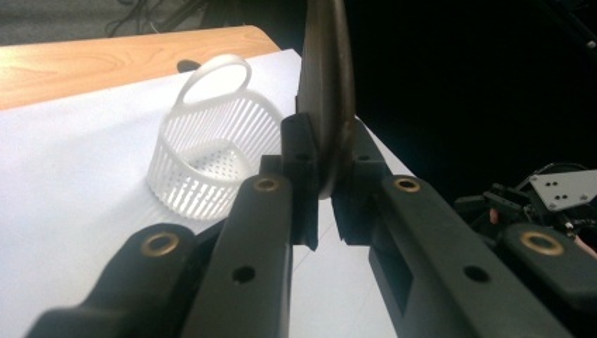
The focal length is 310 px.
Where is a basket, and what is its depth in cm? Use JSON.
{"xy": [218, 130], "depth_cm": 36.7}
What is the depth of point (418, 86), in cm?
102.0
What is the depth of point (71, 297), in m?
0.231
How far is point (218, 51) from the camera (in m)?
0.543
